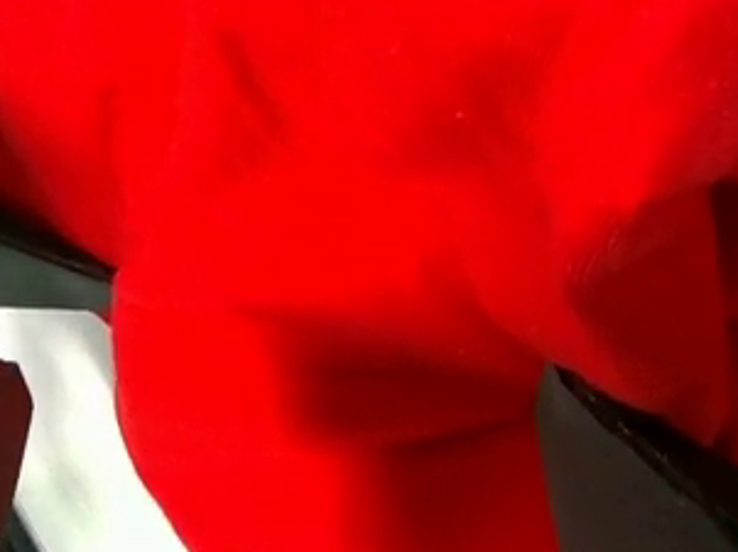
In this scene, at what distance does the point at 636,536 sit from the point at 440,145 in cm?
5.3

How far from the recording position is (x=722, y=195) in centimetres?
10.0

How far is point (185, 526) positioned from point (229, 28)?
4.84 inches

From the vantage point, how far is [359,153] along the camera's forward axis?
0.143 m

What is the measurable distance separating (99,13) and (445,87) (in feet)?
0.330

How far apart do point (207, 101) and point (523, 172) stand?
0.069 m

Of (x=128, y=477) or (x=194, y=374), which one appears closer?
(x=194, y=374)

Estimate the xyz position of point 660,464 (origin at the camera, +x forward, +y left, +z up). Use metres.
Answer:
(0.103, -0.031, -0.020)

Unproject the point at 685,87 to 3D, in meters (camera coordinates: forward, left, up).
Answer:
(0.087, -0.028, 0.017)

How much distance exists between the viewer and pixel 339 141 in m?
0.146

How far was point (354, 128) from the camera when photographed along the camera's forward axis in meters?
0.139

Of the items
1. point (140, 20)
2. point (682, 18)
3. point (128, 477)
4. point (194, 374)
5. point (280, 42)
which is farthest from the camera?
point (128, 477)

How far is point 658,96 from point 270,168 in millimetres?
86

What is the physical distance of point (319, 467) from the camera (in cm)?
17.9

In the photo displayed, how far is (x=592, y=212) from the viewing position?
0.097 metres

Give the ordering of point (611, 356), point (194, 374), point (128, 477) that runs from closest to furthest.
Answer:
point (611, 356), point (194, 374), point (128, 477)

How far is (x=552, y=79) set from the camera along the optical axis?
0.102 meters

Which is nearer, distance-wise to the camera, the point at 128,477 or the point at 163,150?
the point at 163,150

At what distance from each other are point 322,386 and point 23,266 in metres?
0.146

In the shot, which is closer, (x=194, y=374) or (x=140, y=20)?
(x=140, y=20)

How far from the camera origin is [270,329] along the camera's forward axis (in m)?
0.183

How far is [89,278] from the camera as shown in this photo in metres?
0.281

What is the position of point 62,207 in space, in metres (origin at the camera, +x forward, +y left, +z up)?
(0.263, 0.085, 0.019)
